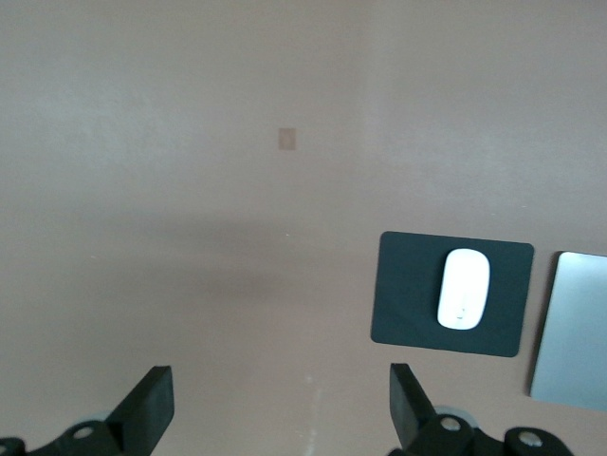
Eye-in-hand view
Q1. Looking at the gripper, is the mouse at pixel (465, 289) off to its left or its right?
A1. Pretty sure it's right.

